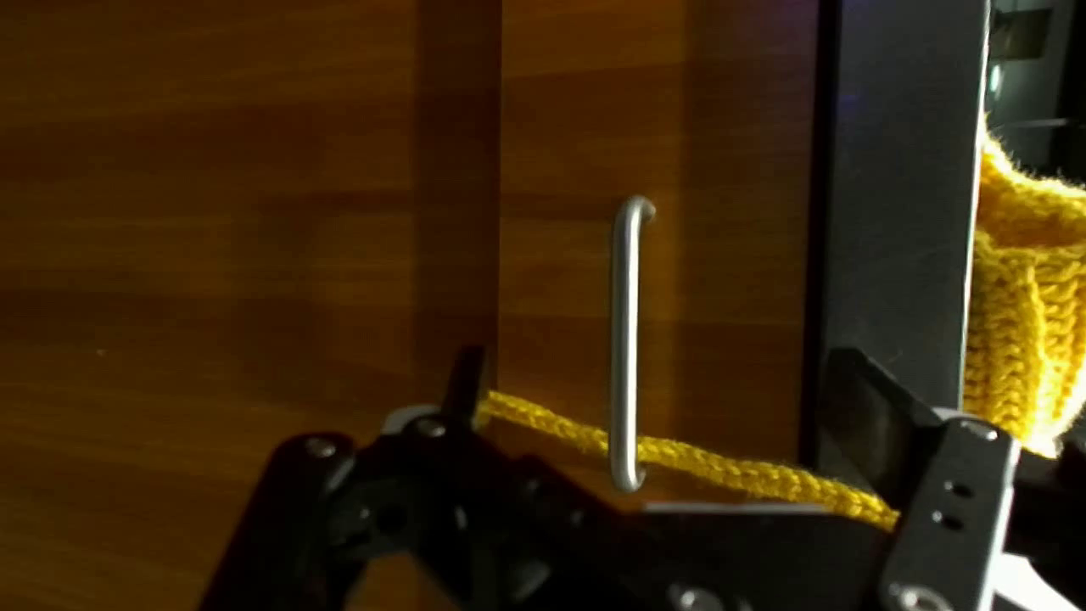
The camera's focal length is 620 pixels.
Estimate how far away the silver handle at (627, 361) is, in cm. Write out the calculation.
Real size ≈ 10.0 cm
Opposite edges: (622, 489), (634, 196)
Size in the image = √((634 - 622)² + (489 - 196)²) = 293 px
Depth = focal length × real size / size in the image = 620 × 10.0 / 293 = 21.2 cm
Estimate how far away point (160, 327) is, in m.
0.323
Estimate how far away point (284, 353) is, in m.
0.295
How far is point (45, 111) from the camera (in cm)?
34.1
